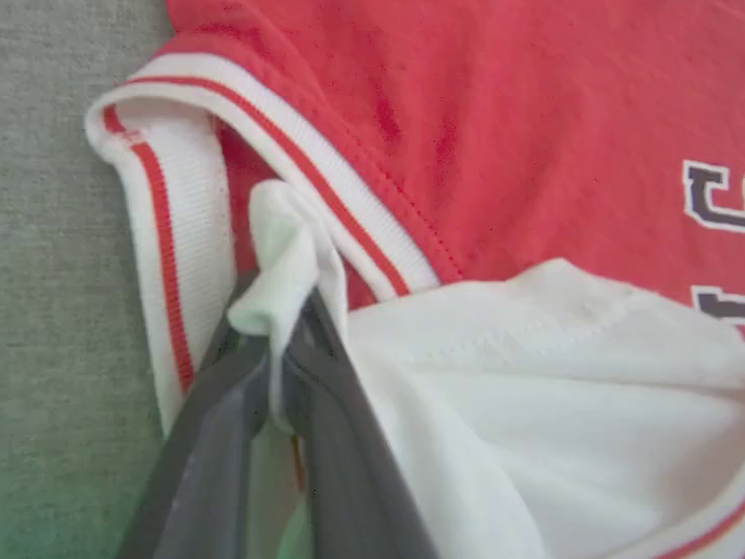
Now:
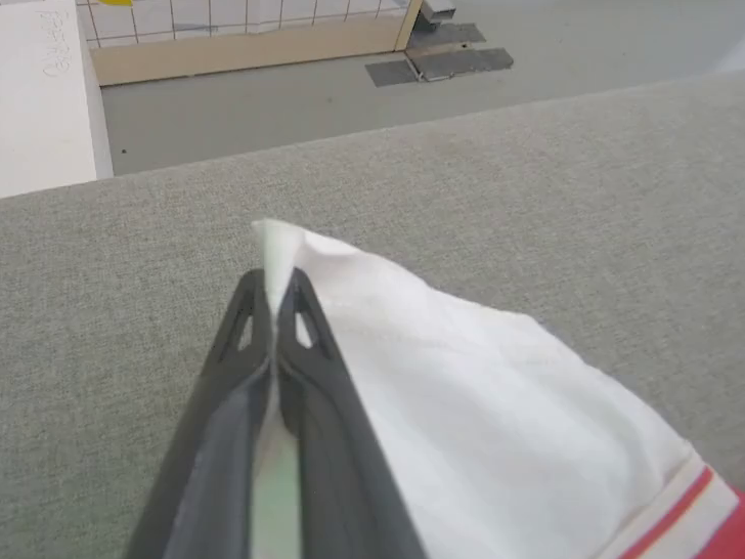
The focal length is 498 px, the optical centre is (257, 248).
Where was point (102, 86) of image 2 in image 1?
out of view
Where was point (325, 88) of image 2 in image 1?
out of view
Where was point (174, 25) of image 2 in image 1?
out of view
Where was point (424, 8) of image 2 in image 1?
out of view
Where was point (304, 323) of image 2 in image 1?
on the gripper
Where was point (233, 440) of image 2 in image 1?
on the gripper
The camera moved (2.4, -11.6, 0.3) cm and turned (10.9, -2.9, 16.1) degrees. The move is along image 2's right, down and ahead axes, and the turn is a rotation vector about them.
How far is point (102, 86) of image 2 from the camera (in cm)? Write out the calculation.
Same point in image 1: out of view, so can't triangulate
Estimated depth ≈ 71.7 cm
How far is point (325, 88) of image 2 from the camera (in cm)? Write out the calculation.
Same point in image 1: out of view, so can't triangulate
Estimated depth ≈ 75.1 cm
